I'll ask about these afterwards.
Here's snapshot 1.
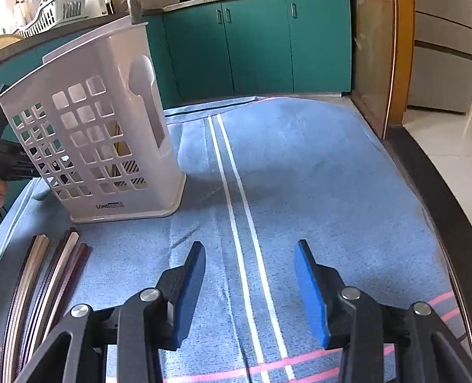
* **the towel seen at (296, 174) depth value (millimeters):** 230
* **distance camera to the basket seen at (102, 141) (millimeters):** 163
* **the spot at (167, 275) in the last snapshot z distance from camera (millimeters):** 92
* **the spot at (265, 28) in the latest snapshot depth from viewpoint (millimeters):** 1346
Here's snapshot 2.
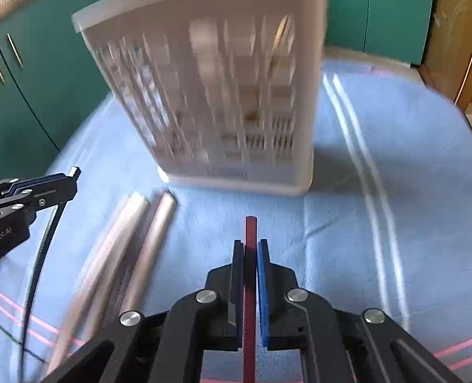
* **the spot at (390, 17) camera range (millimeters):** 1023
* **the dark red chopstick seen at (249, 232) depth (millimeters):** 134
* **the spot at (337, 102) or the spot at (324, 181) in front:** spot at (324, 181)
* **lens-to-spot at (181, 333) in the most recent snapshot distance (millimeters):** 62
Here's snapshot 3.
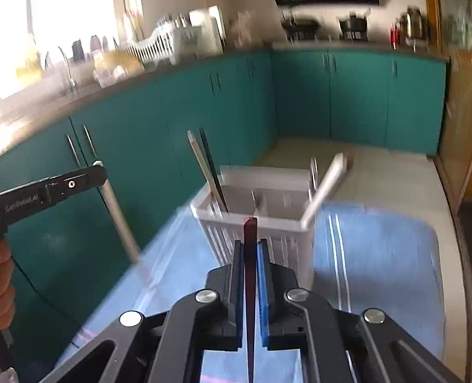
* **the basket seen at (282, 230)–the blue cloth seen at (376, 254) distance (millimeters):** 227
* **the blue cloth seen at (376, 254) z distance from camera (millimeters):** 367
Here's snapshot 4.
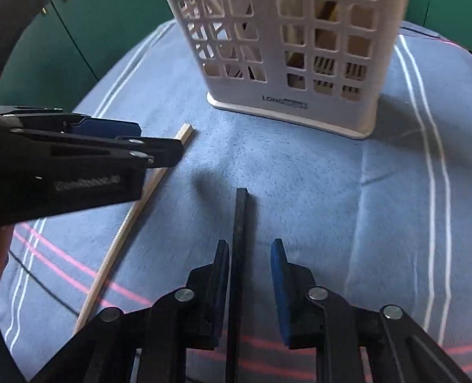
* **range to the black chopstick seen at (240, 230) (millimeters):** 144
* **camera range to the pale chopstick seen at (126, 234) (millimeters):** 157
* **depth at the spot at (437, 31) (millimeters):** 905
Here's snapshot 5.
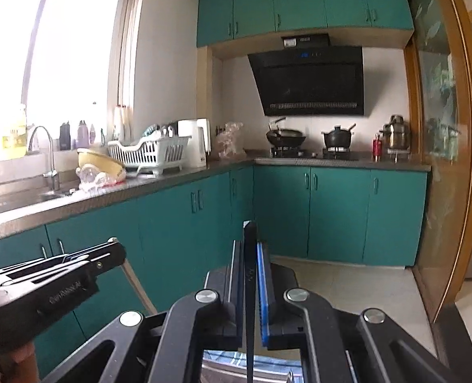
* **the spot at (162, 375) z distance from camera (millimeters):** 46
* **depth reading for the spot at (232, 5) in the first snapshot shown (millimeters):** 1260
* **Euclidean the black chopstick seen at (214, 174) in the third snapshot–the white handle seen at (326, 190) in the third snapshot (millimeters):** 179
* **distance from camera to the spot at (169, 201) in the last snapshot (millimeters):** 1019
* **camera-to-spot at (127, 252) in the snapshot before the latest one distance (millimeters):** 152
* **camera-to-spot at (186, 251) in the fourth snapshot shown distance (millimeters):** 145
